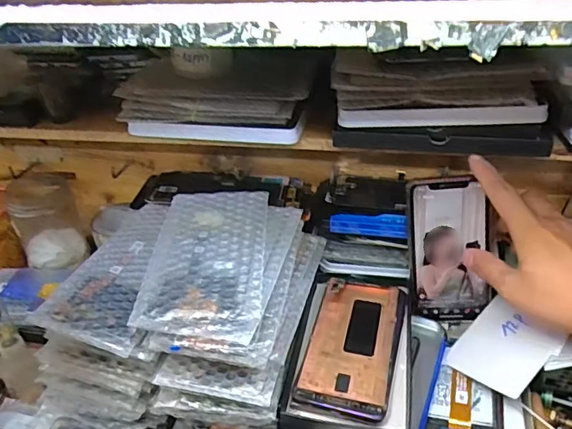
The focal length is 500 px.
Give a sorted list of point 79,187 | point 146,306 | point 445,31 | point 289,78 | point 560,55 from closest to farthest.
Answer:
point 445,31 < point 146,306 < point 560,55 < point 289,78 < point 79,187

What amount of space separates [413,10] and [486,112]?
0.775ft

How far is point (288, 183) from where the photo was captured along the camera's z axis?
56.2 cm

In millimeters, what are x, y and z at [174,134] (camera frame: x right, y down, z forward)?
(-114, -81, 512)

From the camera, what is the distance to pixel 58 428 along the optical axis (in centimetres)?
40.8

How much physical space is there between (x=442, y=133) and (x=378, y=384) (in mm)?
224

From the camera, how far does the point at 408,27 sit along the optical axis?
22.8 centimetres

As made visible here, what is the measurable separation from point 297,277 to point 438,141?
0.581 ft

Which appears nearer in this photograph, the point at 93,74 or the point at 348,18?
the point at 348,18

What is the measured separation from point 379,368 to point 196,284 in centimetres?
16.6

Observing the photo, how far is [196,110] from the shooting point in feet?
1.61

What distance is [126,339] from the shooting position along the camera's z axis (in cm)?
37.4

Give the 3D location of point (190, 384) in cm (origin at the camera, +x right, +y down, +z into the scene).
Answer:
(-7.2, 12.7, 37.4)

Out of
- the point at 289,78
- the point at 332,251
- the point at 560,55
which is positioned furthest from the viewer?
the point at 332,251

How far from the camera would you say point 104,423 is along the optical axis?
424 mm

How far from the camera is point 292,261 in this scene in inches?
17.21

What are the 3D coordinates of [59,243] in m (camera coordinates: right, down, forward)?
(-0.284, 0.036, 0.627)

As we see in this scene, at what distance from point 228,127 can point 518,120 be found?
0.27 m

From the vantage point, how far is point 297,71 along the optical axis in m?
0.47

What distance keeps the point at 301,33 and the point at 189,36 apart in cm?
5.5

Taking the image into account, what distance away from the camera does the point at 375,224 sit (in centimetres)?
57.7

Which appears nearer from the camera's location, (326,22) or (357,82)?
(326,22)

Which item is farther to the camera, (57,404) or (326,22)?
(57,404)
